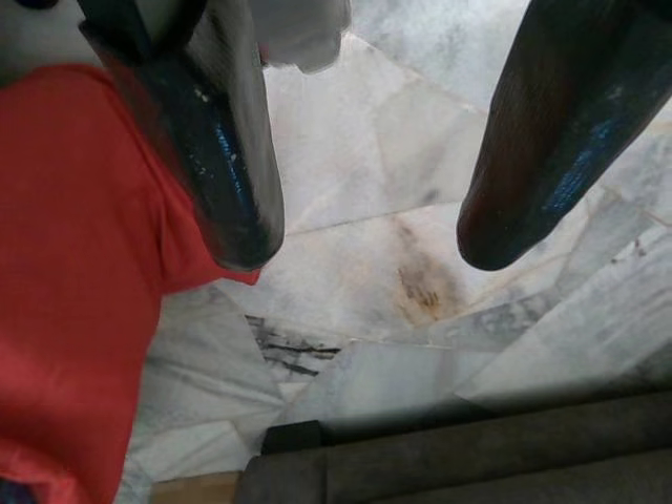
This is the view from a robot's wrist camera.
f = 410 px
A string stretched from the surface at (x=187, y=251) to the surface at (x=212, y=455) would measure 26.1 inches.
The surface at (x=212, y=455) lies at roughly 40.3 inches from the camera.
The surface at (x=187, y=251) has a depth from the camera of 23.6 inches.
The camera sees the surface at (x=545, y=481) at a depth of 28.9 inches.
The camera sees the surface at (x=101, y=376) at a depth of 15.4 inches.
The distance between the lens and the surface at (x=455, y=476) is 30.7 inches.
Between the surface at (x=227, y=192) and the surface at (x=22, y=334), the greater distance from the camera belongs to the surface at (x=22, y=334).
